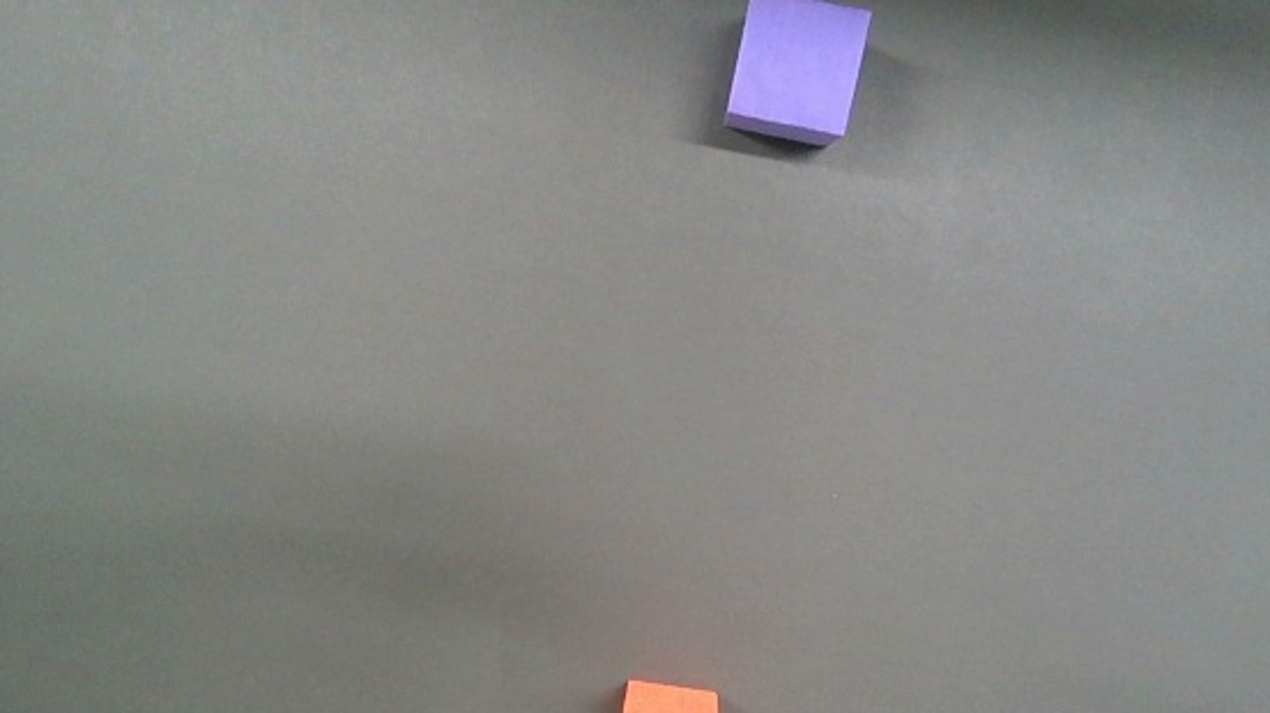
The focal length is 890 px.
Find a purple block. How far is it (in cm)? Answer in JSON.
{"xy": [797, 74], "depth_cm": 44.6}
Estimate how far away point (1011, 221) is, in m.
0.51
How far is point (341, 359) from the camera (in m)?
0.55
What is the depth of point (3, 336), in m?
0.56
